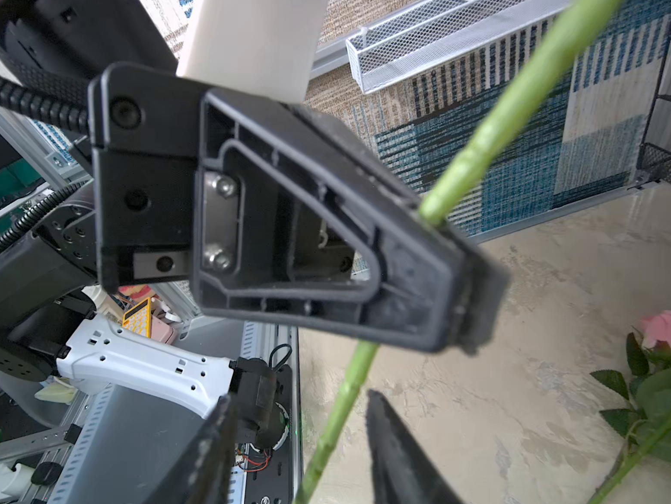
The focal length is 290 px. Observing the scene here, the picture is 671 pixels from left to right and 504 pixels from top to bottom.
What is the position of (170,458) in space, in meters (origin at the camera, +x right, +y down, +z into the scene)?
(-0.291, 0.339, 0.486)

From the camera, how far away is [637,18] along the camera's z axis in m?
0.486

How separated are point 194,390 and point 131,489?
1.035ft

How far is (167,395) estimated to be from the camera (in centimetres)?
33.7

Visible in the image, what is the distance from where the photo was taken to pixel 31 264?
227 mm

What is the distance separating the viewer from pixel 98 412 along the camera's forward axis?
0.602 metres

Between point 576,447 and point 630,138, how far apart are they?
54.2cm

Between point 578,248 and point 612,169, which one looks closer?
point 578,248

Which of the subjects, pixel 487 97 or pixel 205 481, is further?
pixel 487 97

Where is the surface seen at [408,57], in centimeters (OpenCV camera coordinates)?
(9.8, -25.1, 41.3)

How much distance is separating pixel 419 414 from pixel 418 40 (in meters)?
0.482

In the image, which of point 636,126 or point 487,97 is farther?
point 636,126

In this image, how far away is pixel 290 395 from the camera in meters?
0.507

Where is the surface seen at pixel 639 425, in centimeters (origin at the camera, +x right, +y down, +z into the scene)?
(33.3, 17.9, 36.8)

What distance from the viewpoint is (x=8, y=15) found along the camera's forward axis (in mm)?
111

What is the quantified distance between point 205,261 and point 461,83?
1.780 ft

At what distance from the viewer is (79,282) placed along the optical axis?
247 millimetres

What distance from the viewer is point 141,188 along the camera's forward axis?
91 mm

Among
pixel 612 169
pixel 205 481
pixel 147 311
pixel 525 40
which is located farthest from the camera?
pixel 147 311

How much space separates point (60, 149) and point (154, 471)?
0.553 metres

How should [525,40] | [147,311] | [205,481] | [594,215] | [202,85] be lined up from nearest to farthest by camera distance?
[205,481], [202,85], [525,40], [594,215], [147,311]

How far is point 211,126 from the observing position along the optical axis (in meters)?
0.089

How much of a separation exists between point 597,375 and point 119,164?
54.1cm
